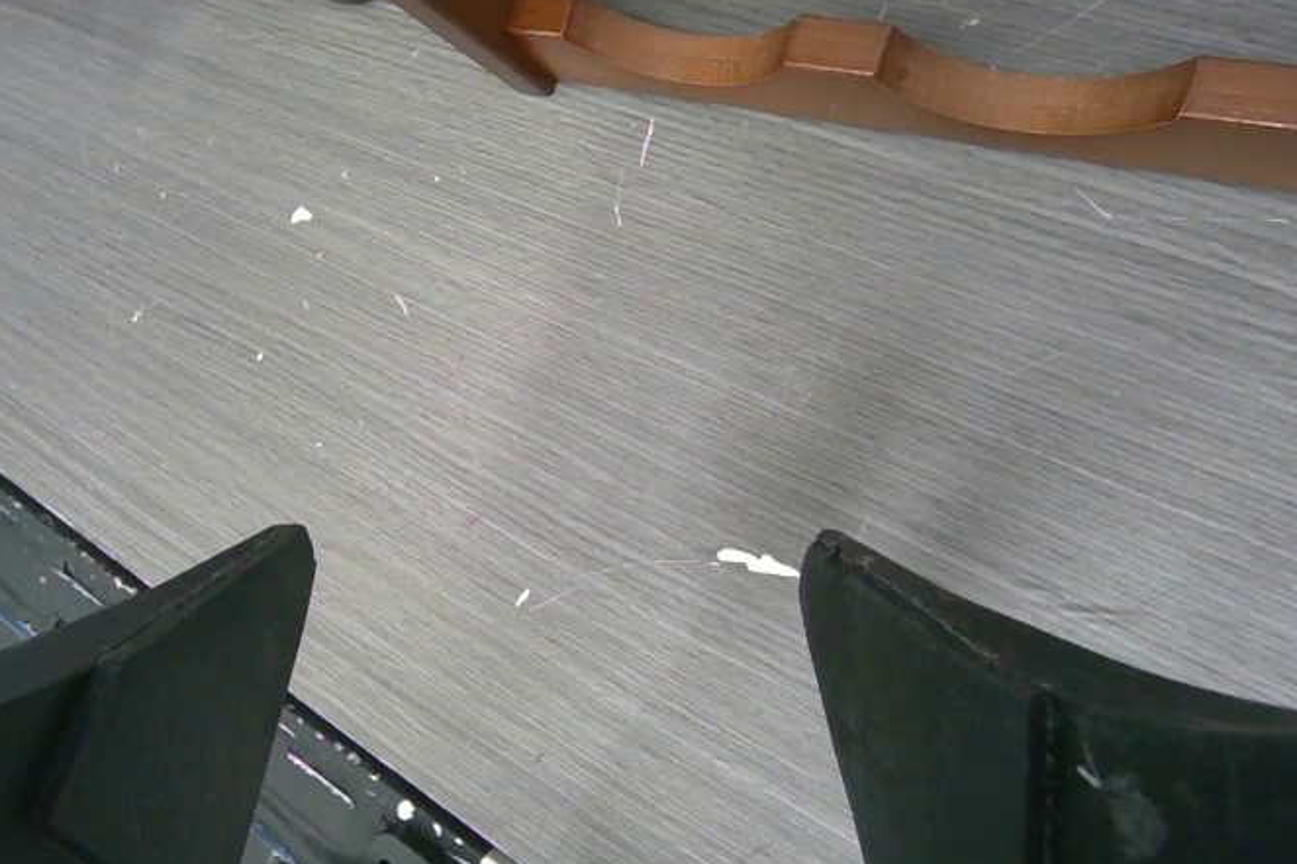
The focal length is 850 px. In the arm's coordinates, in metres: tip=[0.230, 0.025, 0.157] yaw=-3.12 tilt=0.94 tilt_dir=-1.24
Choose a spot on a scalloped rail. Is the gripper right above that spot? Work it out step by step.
Scalloped rail: pixel (1258, 124)
Where the gripper would land: (724, 496)
Error right in the image ≈ 0.133 m
Error up in the image ≈ 0.091 m
Image right, in the arm's axes = (cos(yaw), sin(yaw)) = (cos(-3.12), sin(-3.12)) = (-1.000, -0.022)
Image up, in the arm's axes = (-sin(yaw), cos(yaw)) = (0.022, -1.000)
Move = error right × image right + error up × image up = 0.133 × (-1.000, -0.022) + 0.091 × (0.022, -1.000) = (-0.131, -0.094) m
Target = tip + move = (0.230, 0.025) + (-0.131, -0.094) = (0.099, -0.069) m
Length of the move = √((-0.131)² + (-0.094)²) = 0.161 m
Lined up (within 0.02 m)? 0.161 ≥ 0.02, so no
